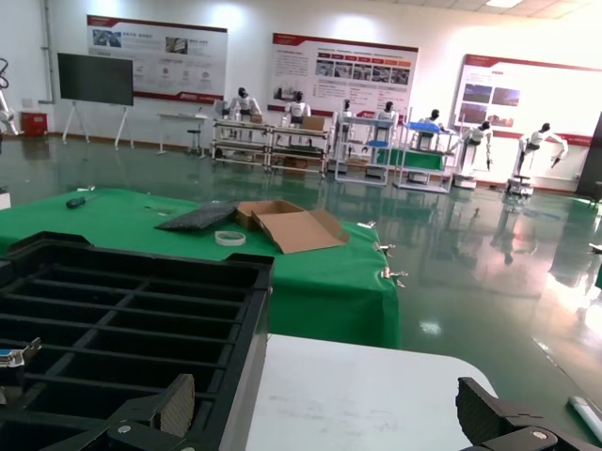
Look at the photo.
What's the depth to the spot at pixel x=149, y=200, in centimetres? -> roughly 142.8 cm
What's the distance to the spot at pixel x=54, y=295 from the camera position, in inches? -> roughly 17.7 in
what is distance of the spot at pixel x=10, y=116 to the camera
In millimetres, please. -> roughly 2742 mm
